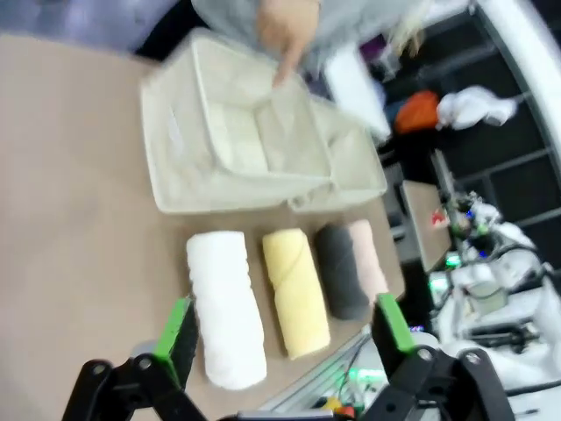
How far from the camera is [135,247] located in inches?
14.65

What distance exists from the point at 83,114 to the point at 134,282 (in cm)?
23.3

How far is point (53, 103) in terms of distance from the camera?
1.048 ft

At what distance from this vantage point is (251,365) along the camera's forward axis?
0.368 m

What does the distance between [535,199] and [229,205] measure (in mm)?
4425

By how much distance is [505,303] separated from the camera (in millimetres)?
2275

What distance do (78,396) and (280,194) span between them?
1.534ft

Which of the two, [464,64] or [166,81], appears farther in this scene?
[464,64]

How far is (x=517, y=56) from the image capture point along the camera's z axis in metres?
3.036

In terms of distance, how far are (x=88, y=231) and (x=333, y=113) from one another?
1.978 feet

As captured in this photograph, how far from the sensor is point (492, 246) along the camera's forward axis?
87.6cm

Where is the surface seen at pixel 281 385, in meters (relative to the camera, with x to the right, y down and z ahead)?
(0.003, 0.290, 0.490)

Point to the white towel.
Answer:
(225,307)

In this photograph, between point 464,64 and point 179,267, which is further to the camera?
point 464,64

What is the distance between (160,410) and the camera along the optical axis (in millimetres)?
73

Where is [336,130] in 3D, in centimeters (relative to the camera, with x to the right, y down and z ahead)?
(15.0, -22.9, 82.2)

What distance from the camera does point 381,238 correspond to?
101.2cm

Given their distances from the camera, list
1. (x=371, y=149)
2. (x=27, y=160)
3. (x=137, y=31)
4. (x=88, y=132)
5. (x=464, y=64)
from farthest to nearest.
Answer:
(x=464, y=64) > (x=137, y=31) > (x=371, y=149) > (x=88, y=132) > (x=27, y=160)
